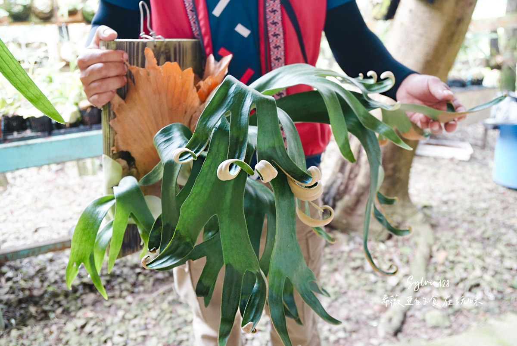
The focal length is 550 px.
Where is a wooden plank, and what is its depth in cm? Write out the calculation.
Location: (137, 57)
Edges: (119, 256), (160, 40)
Apparent size = sqrt((160 - 119)^2 + (256 - 40)^2) = 220 px
True size: about 33.0 cm
Distance from the camera = focal length * true size / apparent size = 550 * 33.0 / 220 = 82.5 cm
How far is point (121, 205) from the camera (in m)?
0.750
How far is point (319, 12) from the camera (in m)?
0.986
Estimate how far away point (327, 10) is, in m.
1.017
